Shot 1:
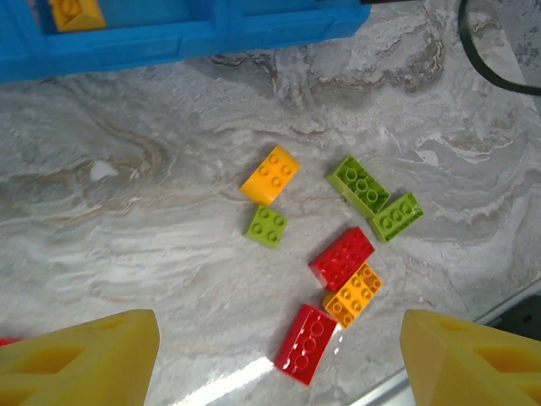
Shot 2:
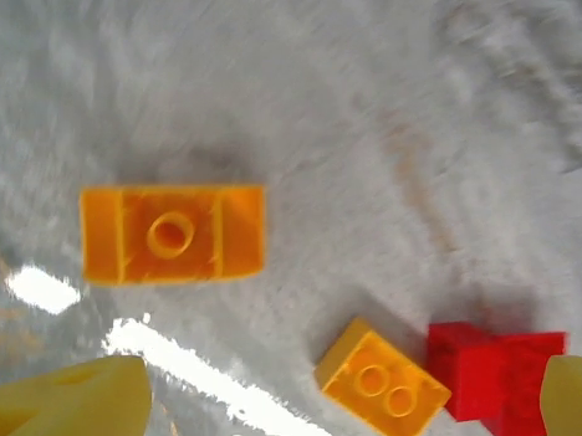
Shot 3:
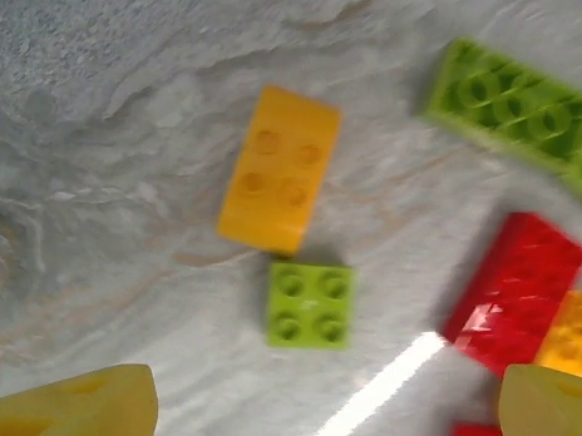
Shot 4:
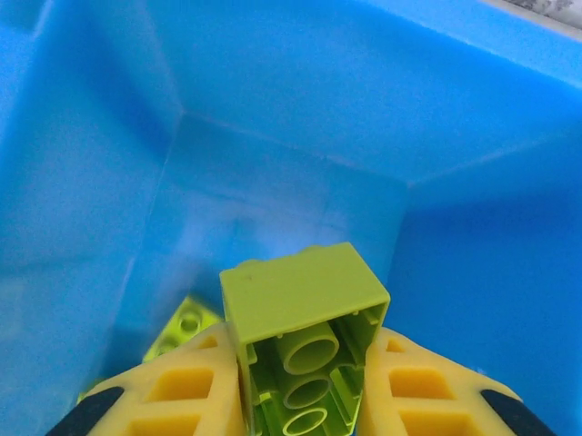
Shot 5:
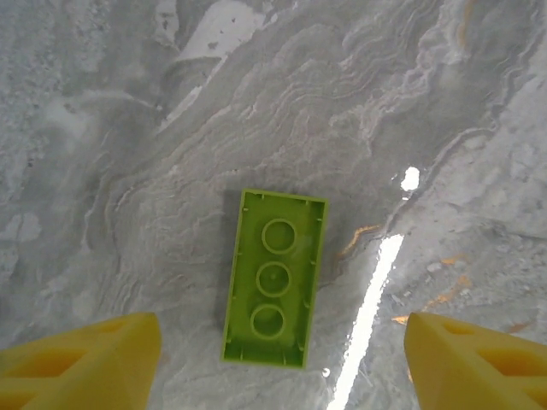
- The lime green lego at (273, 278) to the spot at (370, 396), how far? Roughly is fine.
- ~3 in.
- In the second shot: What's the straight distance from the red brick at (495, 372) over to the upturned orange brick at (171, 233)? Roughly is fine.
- ~5 in.
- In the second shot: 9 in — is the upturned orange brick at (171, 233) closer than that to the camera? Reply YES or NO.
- YES.
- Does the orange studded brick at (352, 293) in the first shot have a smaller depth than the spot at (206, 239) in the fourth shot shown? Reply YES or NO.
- NO.
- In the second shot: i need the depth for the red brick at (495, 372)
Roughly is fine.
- ~8 in.
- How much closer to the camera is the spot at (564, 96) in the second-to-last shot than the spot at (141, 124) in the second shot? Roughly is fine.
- 4 in.
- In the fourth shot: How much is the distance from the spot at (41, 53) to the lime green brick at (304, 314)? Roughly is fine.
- ~3 in.
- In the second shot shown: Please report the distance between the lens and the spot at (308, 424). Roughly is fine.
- ~9 in.
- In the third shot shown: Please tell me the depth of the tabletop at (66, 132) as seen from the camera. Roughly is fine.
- ~8 in.
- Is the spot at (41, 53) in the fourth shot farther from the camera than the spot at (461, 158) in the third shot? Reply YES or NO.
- NO.
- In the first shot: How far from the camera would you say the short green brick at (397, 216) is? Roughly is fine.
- ~15 in.
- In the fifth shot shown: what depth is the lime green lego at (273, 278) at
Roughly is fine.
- ~5 in.
